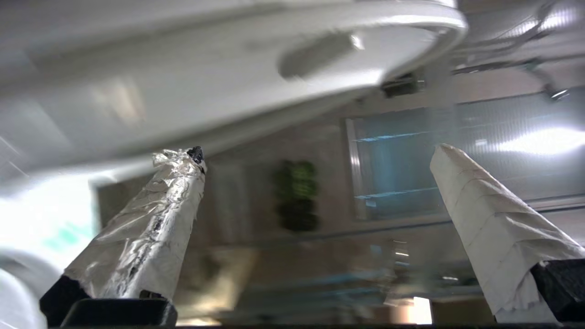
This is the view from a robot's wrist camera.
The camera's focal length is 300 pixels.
Estimate how far from the lens the surface at (178, 141) is.
A: 293.3cm B: 38.7cm C: 76.1cm D: 149.4cm
B
Q: distance between the surface at (132, 159) and the surface at (178, 141)?
A: 6.4cm B: 13.5cm
A
Find the depth of the surface at (132, 159).
A: 60.2cm B: 93.9cm C: 38.6cm
C
